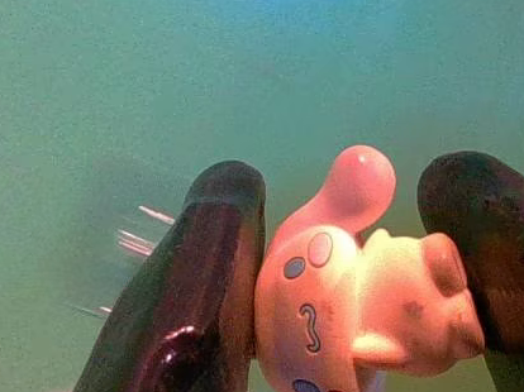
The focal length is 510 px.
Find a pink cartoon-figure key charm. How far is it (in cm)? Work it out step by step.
Pixel: (349, 312)
Edges: (264, 260), (477, 353)
Size in pixels = sqrt((477 - 264)**2 + (353 - 260)**2) = 232 px
True size ~ 3.5 cm
Depth = focal length * true size / size in pixels = 510 * 3.5 / 232 = 7.7 cm
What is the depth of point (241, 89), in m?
0.121
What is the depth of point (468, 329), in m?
0.073
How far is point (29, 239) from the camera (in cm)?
12.1
